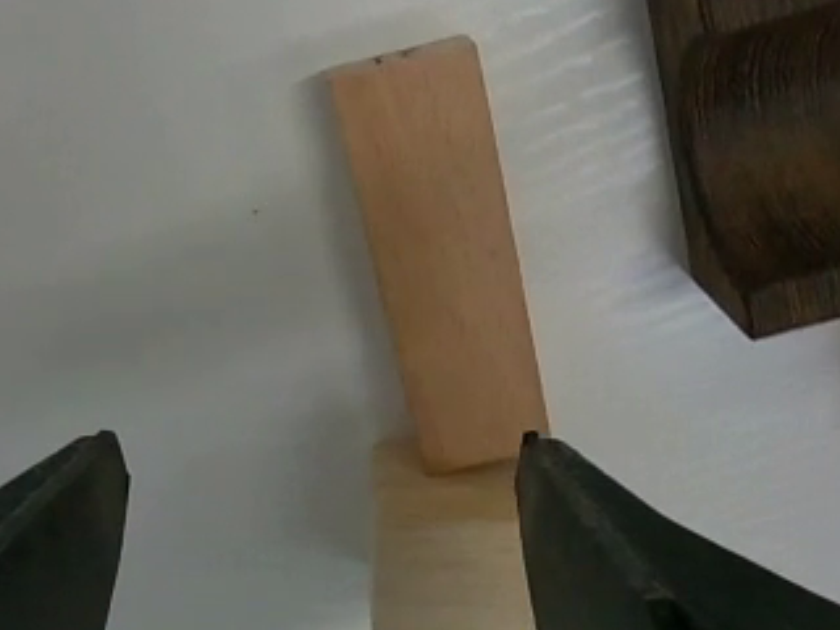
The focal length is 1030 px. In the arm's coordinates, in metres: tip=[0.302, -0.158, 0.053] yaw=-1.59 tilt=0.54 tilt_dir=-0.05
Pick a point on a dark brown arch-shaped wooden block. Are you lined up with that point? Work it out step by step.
Dark brown arch-shaped wooden block: at (799, 242)
Going straight down, the gripper lands at: (320, 343)
Error right in the picture ~ 0.080 m
Error up in the picture ~ 0.025 m
Picture right, in the arm's axes = (cos(yaw), sin(yaw)) = (cos(-1.59), sin(-1.59)) = (-0.019, -1.000)
Picture up, in the arm's axes = (-sin(yaw), cos(yaw)) = (1.000, -0.019)
Move = error right * picture right + error up * picture up = 0.080 * (-0.019, -1.000) + 0.025 * (1.000, -0.019) = (0.023, -0.080) m
Target = tip + move = (0.302, -0.158) + (0.023, -0.080) = (0.325, -0.238) m
Length of the move = sqrt(0.023**2 + (-0.080)**2) = 0.083 m
Lined up (within 0.02 m)? 0.083 >= 0.02, so no
